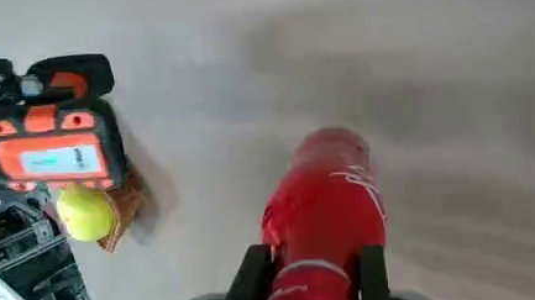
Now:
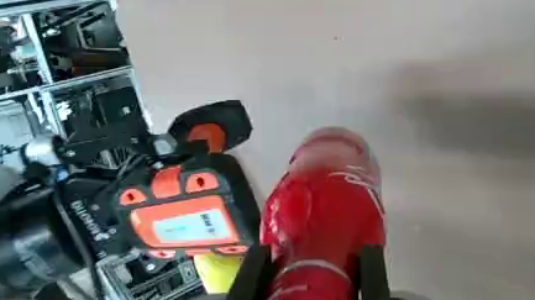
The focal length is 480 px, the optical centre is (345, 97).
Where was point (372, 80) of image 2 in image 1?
[245, 31]
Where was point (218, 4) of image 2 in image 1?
out of view
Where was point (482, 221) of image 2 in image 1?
hidden
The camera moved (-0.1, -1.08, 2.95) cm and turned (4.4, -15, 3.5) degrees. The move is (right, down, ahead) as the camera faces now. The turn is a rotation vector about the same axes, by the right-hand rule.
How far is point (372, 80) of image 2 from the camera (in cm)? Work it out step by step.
Match in image 1: (245, 31)
Lens distortion: small
Without the rotation = (245, 31) rotated by (-4.4, 15, -3.5) degrees = (370, 72)
Disparity in y = 72 - 80 = -8 px, too small to triangulate
Depth by eye ~ 49.1 cm
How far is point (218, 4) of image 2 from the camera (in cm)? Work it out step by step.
Match in image 1: out of view, so can't triangulate
Depth by eye ~ 73.0 cm
